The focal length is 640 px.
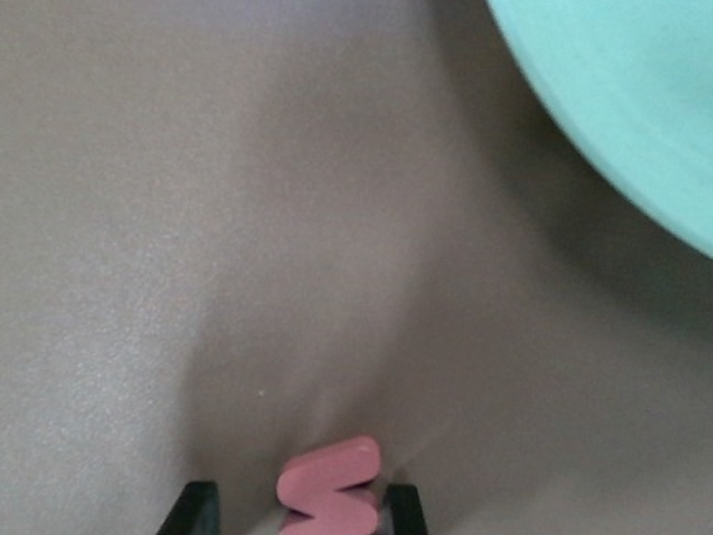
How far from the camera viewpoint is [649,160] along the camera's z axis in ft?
0.419

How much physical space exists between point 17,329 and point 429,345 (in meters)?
0.100

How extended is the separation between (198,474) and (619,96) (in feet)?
0.421

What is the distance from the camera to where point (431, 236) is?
0.147 meters

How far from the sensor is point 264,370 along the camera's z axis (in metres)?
0.152

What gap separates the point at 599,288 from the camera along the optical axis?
14.7cm

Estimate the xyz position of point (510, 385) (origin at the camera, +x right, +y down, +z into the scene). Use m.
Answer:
(0.036, 0.028, 0.150)

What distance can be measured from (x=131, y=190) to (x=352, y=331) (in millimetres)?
61

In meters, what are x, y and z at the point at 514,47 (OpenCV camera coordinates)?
(0.029, -0.040, 0.119)

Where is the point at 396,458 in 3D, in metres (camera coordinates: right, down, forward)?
(0.010, 0.046, 0.153)

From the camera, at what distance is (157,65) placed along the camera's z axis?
14.5 centimetres

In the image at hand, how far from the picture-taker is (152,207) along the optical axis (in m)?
0.148

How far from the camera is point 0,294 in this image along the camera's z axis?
152mm

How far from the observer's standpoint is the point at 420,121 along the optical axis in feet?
0.474

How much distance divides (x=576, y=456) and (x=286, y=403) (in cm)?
7.1

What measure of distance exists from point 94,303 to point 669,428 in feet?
0.459

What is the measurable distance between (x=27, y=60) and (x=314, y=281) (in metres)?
0.083

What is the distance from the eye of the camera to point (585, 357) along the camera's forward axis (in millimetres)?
149
